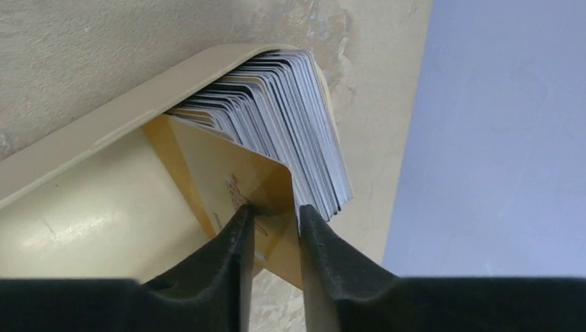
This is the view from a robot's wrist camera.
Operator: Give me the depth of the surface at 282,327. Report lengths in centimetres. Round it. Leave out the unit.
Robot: 29
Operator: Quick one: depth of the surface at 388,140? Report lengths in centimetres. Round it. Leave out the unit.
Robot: 33
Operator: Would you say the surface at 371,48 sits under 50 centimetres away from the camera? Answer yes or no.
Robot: Yes
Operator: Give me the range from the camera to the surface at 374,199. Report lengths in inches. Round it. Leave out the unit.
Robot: 13
